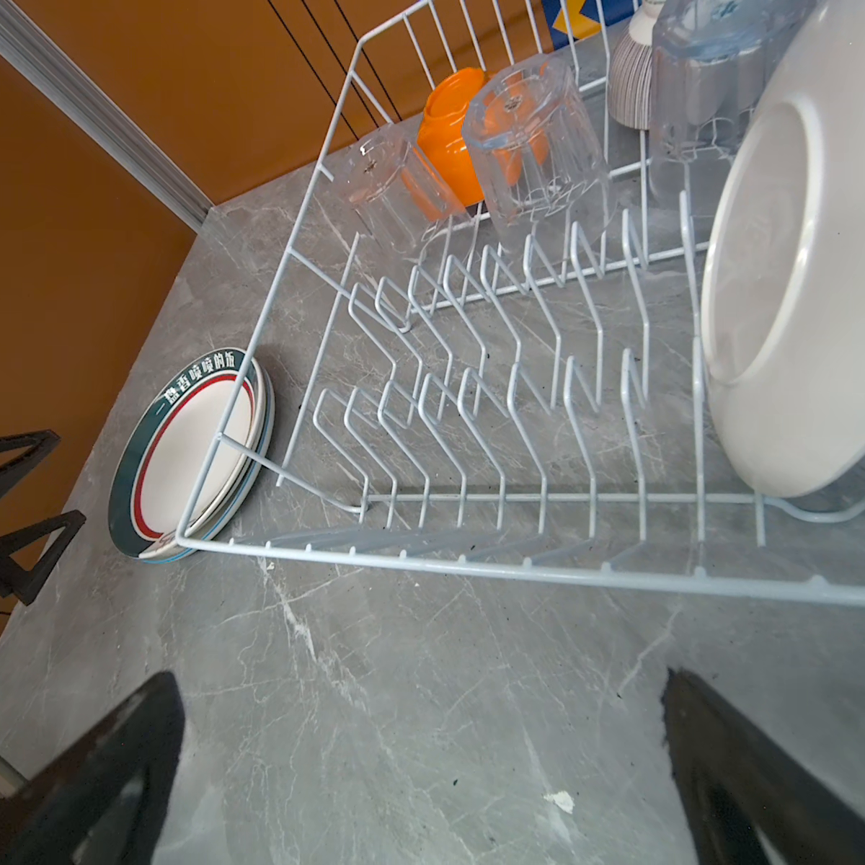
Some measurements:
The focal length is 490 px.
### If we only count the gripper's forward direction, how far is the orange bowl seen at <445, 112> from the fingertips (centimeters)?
Approximately 39.1 cm

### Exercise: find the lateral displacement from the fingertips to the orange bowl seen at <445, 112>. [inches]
1.0 in right

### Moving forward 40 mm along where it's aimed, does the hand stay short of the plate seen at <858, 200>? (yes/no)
Yes

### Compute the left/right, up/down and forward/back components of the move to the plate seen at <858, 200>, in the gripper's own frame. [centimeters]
12.4 cm right; 7.8 cm up; 8.4 cm forward

